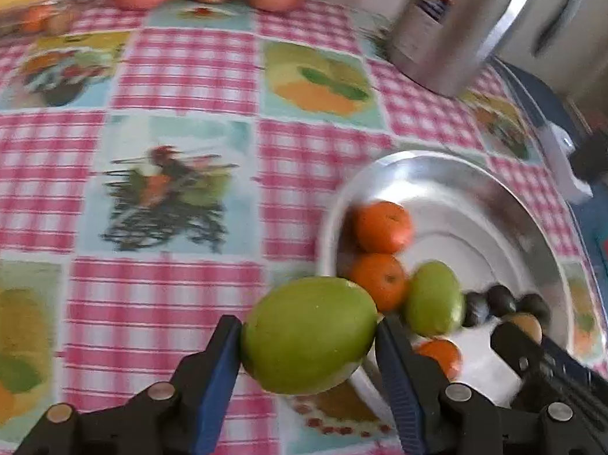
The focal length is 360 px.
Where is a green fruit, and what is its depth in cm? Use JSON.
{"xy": [306, 336], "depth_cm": 10.5}
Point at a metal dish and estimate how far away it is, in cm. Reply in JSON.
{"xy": [470, 223], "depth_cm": 29.3}
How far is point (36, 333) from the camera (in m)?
0.16
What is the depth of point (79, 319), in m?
0.17
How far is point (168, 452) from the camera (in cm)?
6.3
